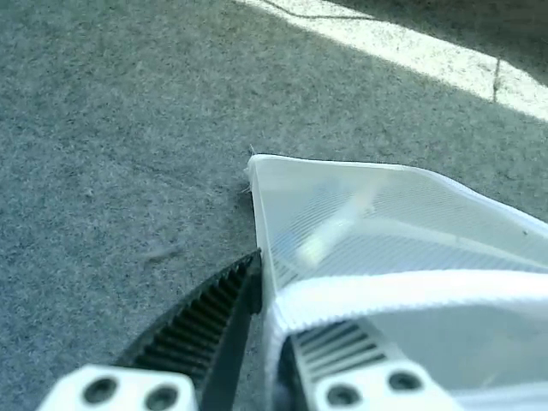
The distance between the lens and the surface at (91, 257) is 28 centimetres.
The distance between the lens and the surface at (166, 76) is 32 centimetres.
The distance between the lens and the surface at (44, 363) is 27 centimetres.
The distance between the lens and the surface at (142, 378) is 8 centimetres.
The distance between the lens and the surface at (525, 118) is 33 centimetres.
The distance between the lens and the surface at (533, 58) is 34 centimetres.
